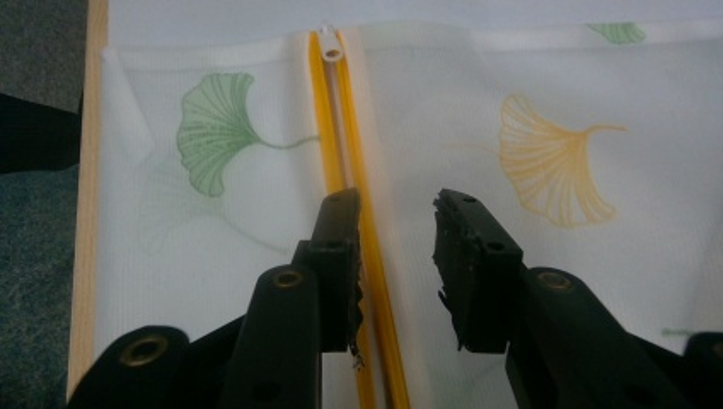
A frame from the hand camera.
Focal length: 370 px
depth to the orange zipper at pixel [341, 128]: 0.15 m.
range to point [48, 91]: 0.80 m.
point [427, 334] observed depth: 0.13 m.
